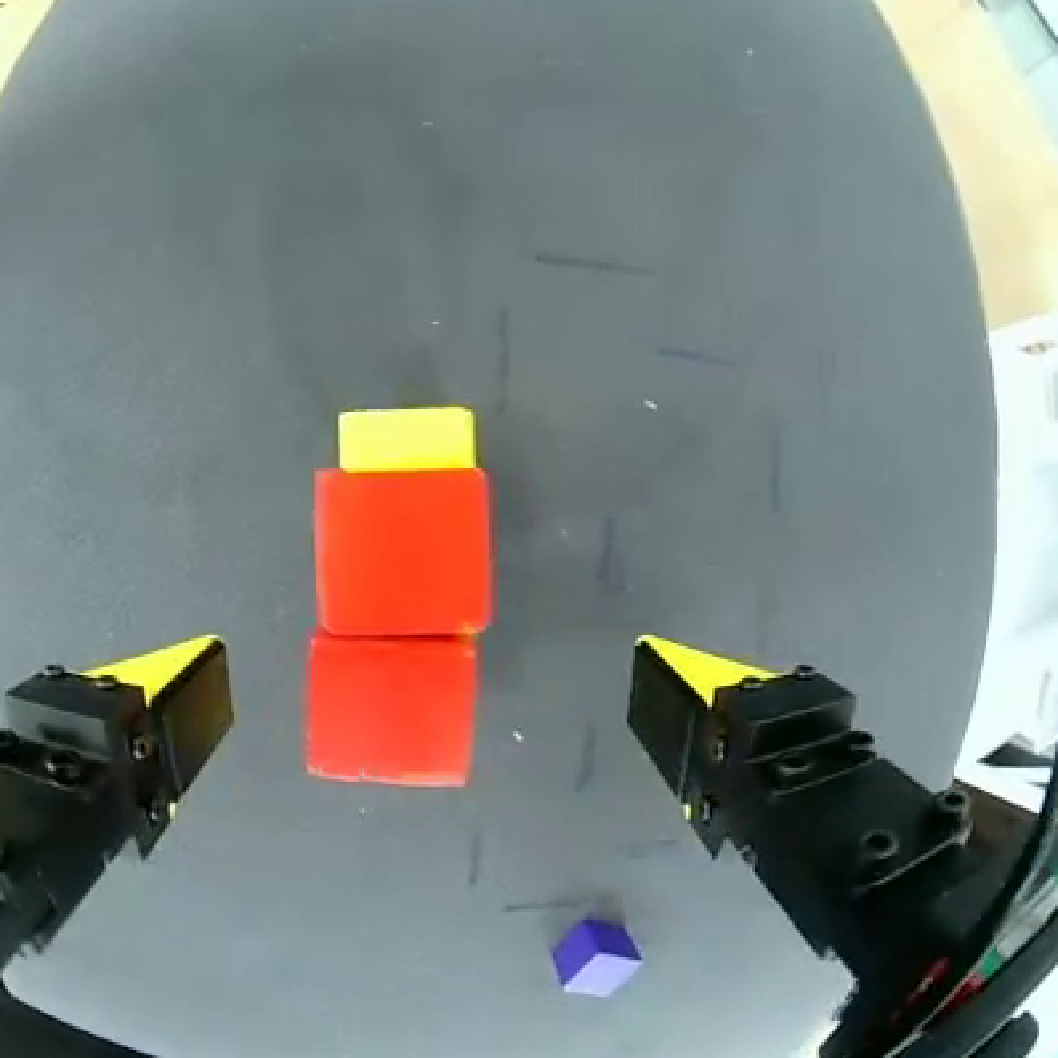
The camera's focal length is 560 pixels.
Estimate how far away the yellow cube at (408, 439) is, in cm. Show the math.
Real size ≈ 3.1 cm
Opposite edges: (338, 442), (474, 437)
Size in pixels = sqrt((474 - 338)^2 + (442 - 437)^2) = 136 px
Distance from the camera = focal length * real size / size in pixels = 560 * 3.1 / 136 = 12.8 cm
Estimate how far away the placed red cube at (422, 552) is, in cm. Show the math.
Real size ≈ 3.1 cm
Opposite edges: (316, 554), (489, 551)
Size in pixels = sqrt((489 - 316)^2 + (554 - 551)^2) = 173 px
Distance from the camera = focal length * real size / size in pixels = 560 * 3.1 / 173 = 10.0 cm
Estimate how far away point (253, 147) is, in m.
0.23
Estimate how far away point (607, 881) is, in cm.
20.4
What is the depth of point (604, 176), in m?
0.23
